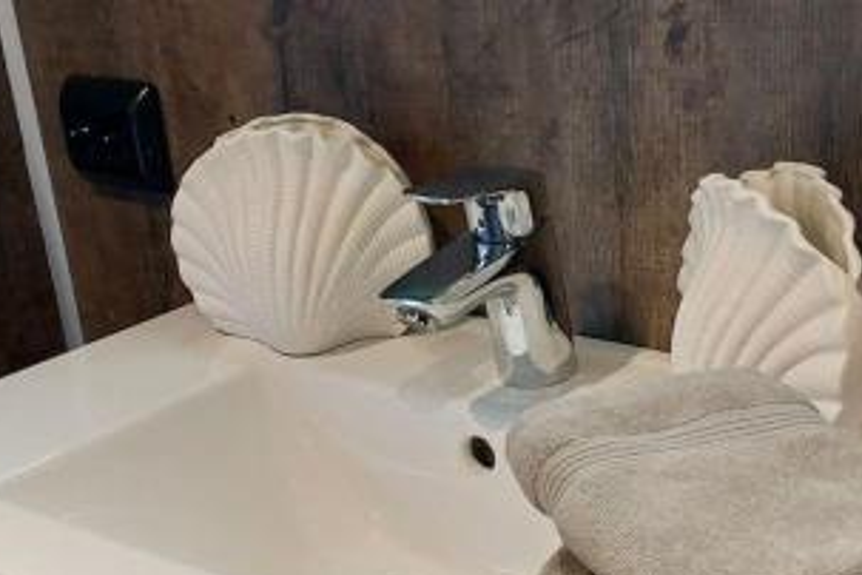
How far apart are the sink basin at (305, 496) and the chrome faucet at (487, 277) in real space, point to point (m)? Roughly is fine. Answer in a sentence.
The distance from the sink basin at (305, 496) to the chrome faucet at (487, 277) is 0.2 m.
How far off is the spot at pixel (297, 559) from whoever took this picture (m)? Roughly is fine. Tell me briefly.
The depth at the spot at pixel (297, 559) is 1.4 m.
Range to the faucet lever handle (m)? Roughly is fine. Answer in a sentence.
The z-distance from the camera to the faucet lever handle is 1.3 m.
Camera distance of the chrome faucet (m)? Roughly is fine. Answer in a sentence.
In this image, the depth of the chrome faucet is roughly 1.3 m.
